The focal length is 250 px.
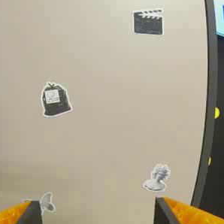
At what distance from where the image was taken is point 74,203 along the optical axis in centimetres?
35.1

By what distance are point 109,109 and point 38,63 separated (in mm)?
125

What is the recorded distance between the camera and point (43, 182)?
0.341m

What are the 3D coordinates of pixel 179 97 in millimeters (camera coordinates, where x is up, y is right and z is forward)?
(24, 101, 360)

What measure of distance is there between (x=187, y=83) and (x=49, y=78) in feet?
0.670

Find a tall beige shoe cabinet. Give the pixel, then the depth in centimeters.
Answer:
[92,111], 34.3 centimeters

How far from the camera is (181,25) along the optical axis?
35.1cm

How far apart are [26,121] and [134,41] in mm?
202

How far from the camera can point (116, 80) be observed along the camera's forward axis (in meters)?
0.343

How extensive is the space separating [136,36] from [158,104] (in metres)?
0.118

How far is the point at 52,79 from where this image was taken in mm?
332

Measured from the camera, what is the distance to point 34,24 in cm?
32.3

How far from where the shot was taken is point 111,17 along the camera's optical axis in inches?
13.21

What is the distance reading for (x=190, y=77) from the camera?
36.0 centimetres

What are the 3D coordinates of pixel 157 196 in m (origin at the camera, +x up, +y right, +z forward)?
(-0.156, 0.074, 0.371)
